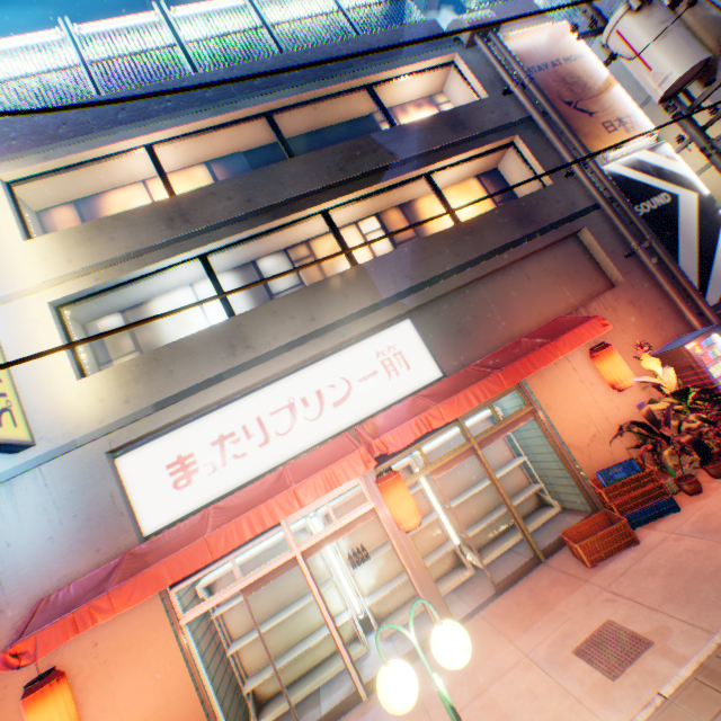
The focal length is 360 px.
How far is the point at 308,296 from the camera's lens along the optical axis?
7301mm

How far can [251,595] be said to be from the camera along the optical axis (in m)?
7.34

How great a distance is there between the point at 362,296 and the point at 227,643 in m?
7.30

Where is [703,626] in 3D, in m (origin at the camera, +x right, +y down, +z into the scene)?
(3.77, 2.92, 3.96)

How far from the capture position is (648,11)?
5.94 meters

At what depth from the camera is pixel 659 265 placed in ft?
29.0

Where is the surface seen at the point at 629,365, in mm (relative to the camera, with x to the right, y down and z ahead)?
(5904, 111, 7922)

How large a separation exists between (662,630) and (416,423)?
3751mm

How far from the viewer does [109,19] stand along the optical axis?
1661 centimetres

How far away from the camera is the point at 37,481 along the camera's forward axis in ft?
18.9

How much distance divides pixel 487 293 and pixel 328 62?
5809 mm

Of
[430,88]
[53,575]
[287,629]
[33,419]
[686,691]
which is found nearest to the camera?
[686,691]

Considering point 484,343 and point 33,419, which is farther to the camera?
point 484,343

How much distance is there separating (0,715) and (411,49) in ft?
50.9

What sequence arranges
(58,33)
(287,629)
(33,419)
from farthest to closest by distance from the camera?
(58,33) > (287,629) > (33,419)

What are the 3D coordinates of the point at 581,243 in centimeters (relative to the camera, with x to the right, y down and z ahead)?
(556, -293, 905)

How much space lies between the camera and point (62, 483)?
19.0 ft

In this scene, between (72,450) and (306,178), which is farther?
(306,178)

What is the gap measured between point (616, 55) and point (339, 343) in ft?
23.4

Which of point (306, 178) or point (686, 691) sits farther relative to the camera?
point (306, 178)

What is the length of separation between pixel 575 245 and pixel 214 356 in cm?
886

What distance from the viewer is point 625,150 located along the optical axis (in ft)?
31.1

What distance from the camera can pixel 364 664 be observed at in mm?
6547
